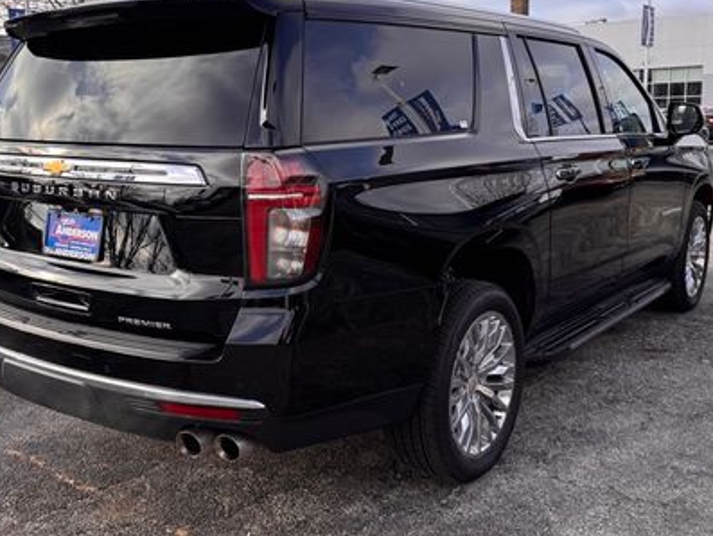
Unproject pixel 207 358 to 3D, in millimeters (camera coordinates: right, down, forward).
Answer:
(-488, 297, 2724)

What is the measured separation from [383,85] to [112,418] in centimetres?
157

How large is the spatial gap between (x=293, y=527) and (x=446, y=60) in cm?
200

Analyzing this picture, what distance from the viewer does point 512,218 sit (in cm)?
366

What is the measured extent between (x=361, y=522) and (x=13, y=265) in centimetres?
169

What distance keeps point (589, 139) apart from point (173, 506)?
284 centimetres

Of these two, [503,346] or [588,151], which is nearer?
[503,346]

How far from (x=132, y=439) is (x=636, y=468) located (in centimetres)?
232

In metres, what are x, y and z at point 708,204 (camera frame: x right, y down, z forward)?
(2.76, -0.50, 6.71)

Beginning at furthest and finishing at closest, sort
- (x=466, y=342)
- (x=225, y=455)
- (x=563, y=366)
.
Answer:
(x=563, y=366), (x=466, y=342), (x=225, y=455)

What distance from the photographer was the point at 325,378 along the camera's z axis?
2824 mm

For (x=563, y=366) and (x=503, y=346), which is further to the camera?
(x=563, y=366)

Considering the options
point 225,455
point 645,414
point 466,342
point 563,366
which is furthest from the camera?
point 563,366

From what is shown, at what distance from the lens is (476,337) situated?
351cm

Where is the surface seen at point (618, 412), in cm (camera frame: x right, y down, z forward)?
(136, 75, 443)

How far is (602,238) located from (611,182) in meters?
0.32

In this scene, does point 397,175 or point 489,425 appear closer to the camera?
point 397,175

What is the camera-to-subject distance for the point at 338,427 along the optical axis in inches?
116

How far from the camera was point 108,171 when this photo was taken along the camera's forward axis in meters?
2.87

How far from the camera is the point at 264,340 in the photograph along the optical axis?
266 cm

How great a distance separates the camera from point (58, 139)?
10.3 ft

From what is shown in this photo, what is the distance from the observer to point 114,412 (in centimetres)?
291

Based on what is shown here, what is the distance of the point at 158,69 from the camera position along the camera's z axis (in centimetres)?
298
